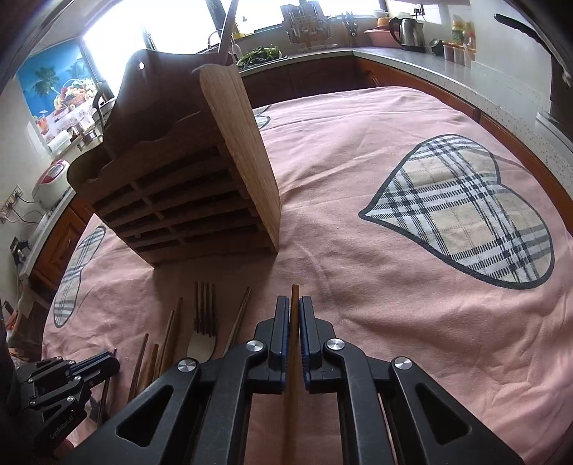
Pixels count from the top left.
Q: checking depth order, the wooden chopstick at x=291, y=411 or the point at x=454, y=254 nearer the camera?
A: the wooden chopstick at x=291, y=411
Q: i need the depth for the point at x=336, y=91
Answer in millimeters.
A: around 950 mm
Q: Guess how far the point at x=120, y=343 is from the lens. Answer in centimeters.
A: around 14.7 cm
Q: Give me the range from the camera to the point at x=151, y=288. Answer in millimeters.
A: around 178 mm
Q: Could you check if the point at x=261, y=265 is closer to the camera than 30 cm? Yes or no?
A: yes
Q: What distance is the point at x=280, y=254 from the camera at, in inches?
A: around 6.6 in
